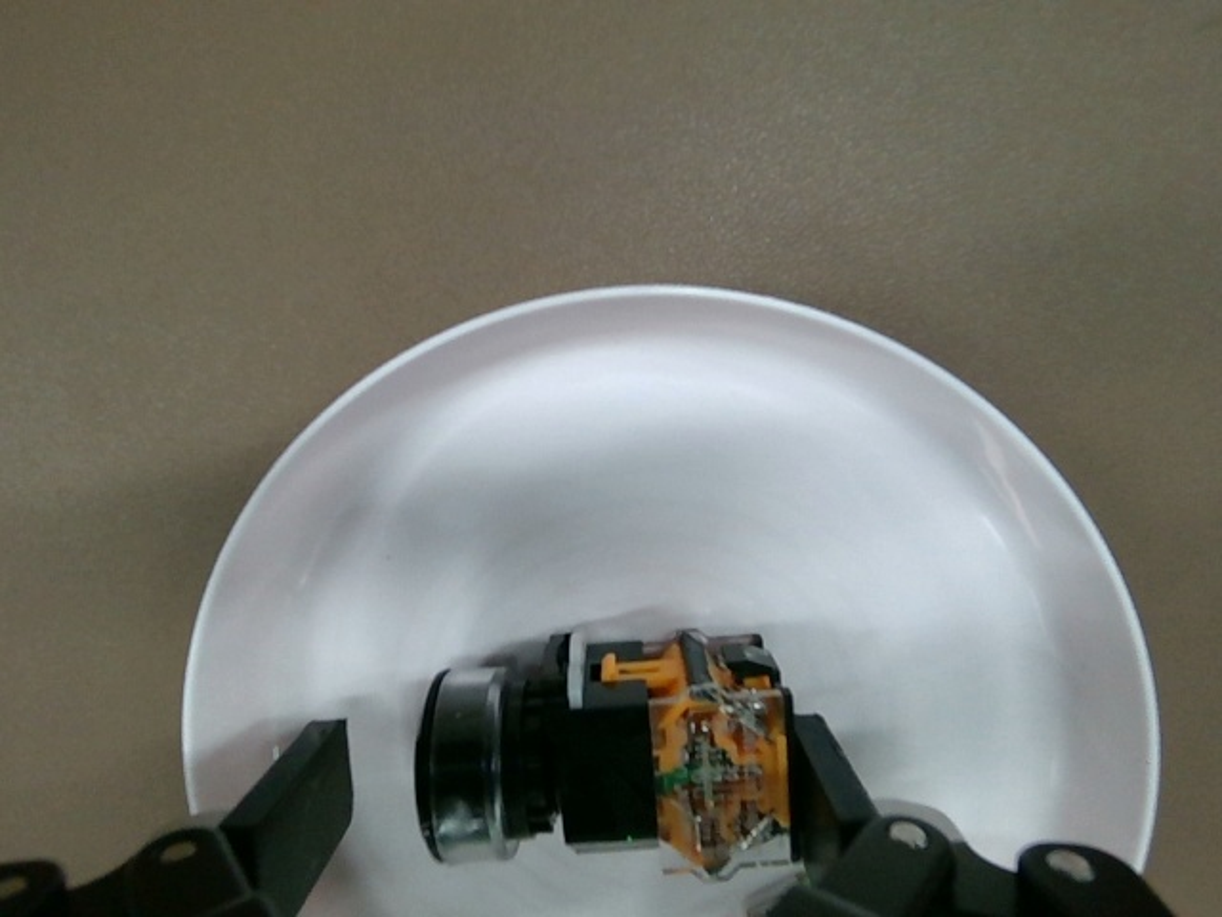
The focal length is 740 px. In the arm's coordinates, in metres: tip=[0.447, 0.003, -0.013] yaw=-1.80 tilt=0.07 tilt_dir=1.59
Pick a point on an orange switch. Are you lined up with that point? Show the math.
Orange switch: pixel (631, 755)
Going straight down, the gripper lands at: (566, 730)
Gap right in the image ≈ 0.016 m
Gap up in the image ≈ 0.012 m (measured in the arm's xy plane; from this camera angle, the point appears below the landing spot)
Image right, in the arm's axes = (cos(yaw), sin(yaw)) = (cos(-1.80), sin(-1.80)) = (-0.227, -0.974)
Image up, in the arm's axes = (-sin(yaw), cos(yaw)) = (0.974, -0.227)
Move = gap right * image right + gap up * image up = 0.016 * (-0.227, -0.974) + 0.012 * (0.974, -0.227) = (0.008, -0.018) m
Target = tip + move = (0.447, 0.003) + (0.008, -0.018) = (0.455, -0.015) m
Distance to move = sqrt(0.008^2 + (-0.018)^2) = 0.01970 m
Lined up (within 0.02 m)? 0.01970 < 0.02, so yes
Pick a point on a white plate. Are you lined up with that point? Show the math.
White plate: pixel (669, 423)
Going straight down, the gripper lands at: (566, 730)
Gap right in the image ≈ 0.023 m
Gap up in the image ≈ 0.069 m
Image right, in the arm's axes = (cos(yaw), sin(yaw)) = (cos(-1.80), sin(-1.80)) = (-0.227, -0.974)
Image up, in the arm's axes = (-sin(yaw), cos(yaw)) = (0.974, -0.227)
Move = gap right * image right + gap up * image up = 0.023 * (-0.227, -0.974) + 0.069 * (0.974, -0.227) = (0.062, -0.038) m
Target = tip + move = (0.447, 0.003) + (0.062, -0.038) = (0.509, -0.035) m
Distance to move = sqrt(0.062^2 + (-0.038)^2) = 0.073 m
Lined up (within 0.02 m)? 0.073 >= 0.02, so no
